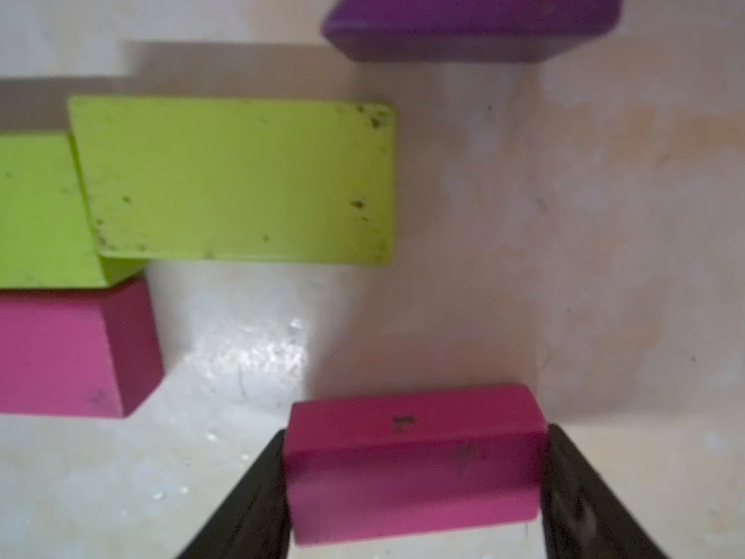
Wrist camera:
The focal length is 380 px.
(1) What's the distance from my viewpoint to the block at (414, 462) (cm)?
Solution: About 8.5 centimeters from the camera.
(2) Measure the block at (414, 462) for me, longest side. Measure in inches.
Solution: Around 2.3 inches long.
